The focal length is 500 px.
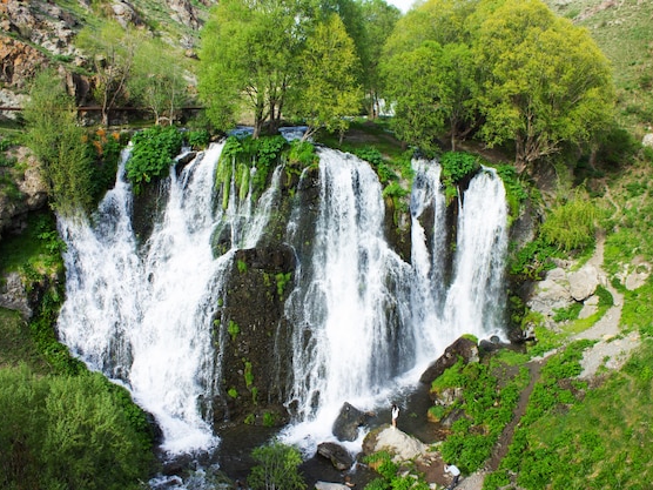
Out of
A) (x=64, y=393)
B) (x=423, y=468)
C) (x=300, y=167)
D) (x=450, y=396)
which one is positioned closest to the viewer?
(x=64, y=393)

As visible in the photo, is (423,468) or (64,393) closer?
(64,393)

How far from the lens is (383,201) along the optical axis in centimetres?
2722

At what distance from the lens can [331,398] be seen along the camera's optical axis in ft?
77.4

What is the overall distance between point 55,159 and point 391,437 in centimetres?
1989

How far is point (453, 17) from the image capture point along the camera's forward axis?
3431 cm

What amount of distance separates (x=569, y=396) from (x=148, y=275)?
19.4m

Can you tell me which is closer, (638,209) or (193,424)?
(193,424)

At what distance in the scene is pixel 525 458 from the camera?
1744 centimetres

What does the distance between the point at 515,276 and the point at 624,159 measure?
13948 mm

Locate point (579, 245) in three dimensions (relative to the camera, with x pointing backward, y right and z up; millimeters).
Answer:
(-28240, 14312, 1)

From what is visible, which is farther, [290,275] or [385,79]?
[385,79]

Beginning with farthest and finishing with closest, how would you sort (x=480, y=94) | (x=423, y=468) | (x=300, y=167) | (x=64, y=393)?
(x=480, y=94), (x=300, y=167), (x=423, y=468), (x=64, y=393)

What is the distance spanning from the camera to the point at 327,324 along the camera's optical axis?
24.8 metres

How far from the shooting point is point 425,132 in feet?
101

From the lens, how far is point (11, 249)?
2338 centimetres

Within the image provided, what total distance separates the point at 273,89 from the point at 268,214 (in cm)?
768

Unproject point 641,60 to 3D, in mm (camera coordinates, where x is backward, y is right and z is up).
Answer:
(-43429, 27462, 16057)

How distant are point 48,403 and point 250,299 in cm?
1067

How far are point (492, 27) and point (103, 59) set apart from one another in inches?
967

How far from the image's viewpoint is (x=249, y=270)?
24186mm

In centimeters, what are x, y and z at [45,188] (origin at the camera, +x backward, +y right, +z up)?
(-2424, -1348, 270)

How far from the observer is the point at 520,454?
17842 mm
